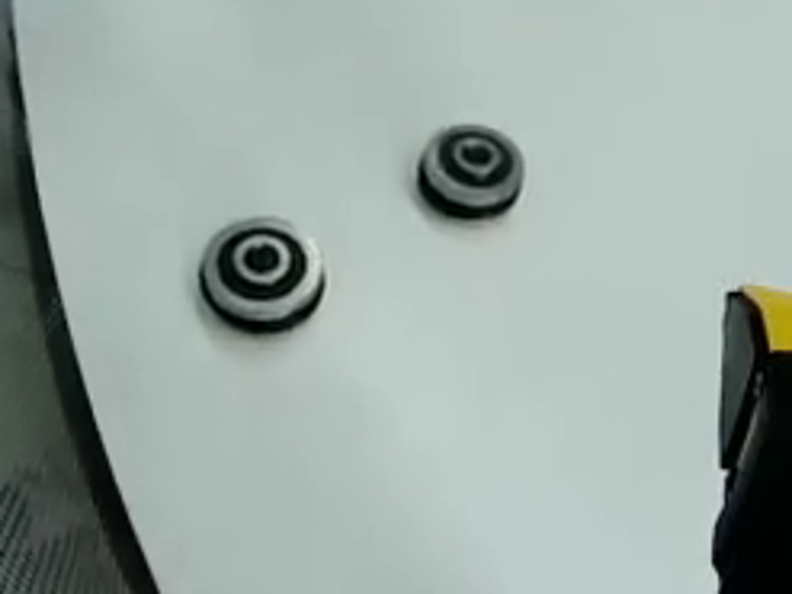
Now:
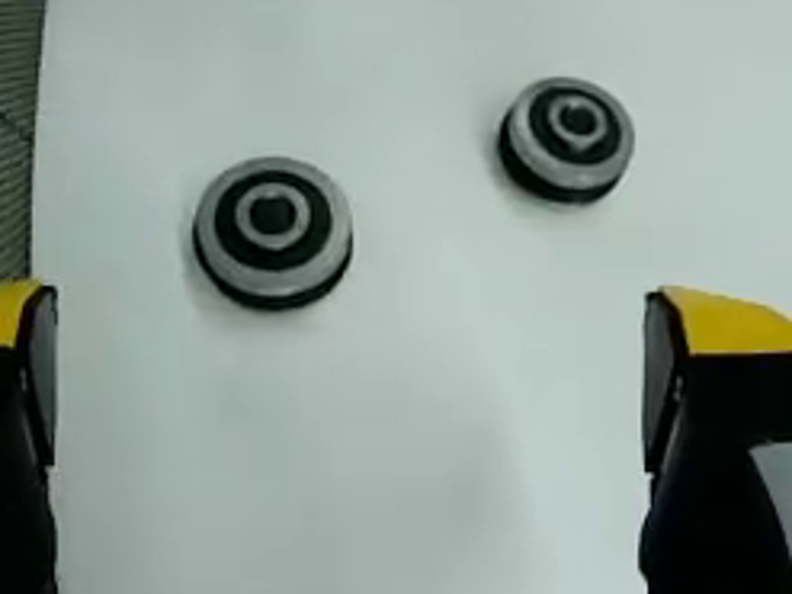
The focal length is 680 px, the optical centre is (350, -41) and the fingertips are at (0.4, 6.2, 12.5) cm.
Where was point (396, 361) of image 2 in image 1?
[371, 366]
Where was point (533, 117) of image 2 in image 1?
[442, 157]
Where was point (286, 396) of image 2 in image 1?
[295, 395]
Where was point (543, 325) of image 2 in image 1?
[479, 313]
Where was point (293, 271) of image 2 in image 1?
[283, 298]
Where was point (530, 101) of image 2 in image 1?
[438, 146]
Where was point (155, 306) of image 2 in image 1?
[173, 337]
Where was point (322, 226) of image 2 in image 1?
[300, 263]
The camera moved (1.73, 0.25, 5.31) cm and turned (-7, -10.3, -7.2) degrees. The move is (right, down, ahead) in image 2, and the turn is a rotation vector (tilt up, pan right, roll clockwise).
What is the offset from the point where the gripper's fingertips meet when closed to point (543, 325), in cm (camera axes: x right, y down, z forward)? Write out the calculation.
Match in image 1: (479, 313)
Lens distortion: large, but it mostly cancels out here
With the camera's turn undone = (479, 313) rotated by (7, 10.3, 7.2) degrees = (559, 247)
Shift in y = 247 − 325 = -78 px
Pixels from centre = 247 − (-41) = 288 px
Depth = (focal length × move down − pixels from centre × move ahead) / shift = (680 × 0.25 − 288 × 5.31) / (-78) = (170 − 1529.28) / (-78) = -1359.28 / (-78) = 17.4 cm
Right of the camera ≈ 5.7 cm
Down from the camera ≈ 10.8 cm
From the fingertips = (right, down, depth) − fingertips = (5.7, 10.8, 17.4) − (0.4, 6.2, 12.5) = (5.3, 4.6, 4.9) cm
Is that point where the fingertips would close? no
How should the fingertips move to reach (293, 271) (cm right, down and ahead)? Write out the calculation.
Match in image 1: (283, 298)
Lens distortion: too large to triangulate
Depth ≈ 15.9 cm
Right of the camera ≈ -1.4 cm
Down from the camera ≈ 7.9 cm
From the fingertips = (right, down, depth) − fingertips = (-1.4, 7.9, 15.9) − (0.4, 6.2, 12.5) = (-1.8, 1.7, 3.4) cm
Is that point where the fingertips would close? no
